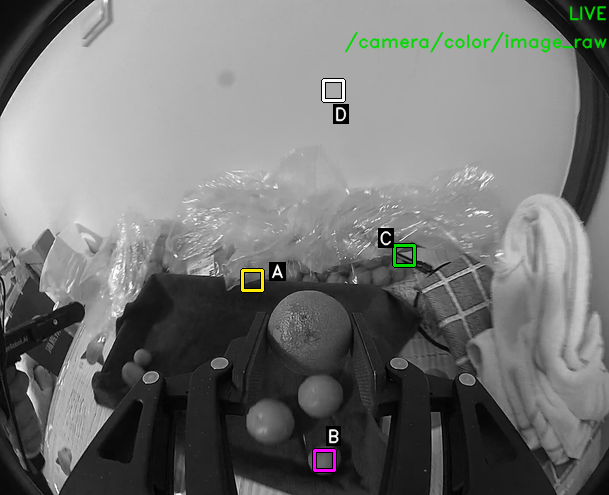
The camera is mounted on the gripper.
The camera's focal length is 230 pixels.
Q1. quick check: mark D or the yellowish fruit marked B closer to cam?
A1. yellowish fruit marked B

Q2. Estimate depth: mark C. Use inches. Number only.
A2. 12.0

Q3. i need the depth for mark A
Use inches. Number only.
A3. 10.7

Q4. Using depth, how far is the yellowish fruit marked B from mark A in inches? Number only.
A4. 8.1

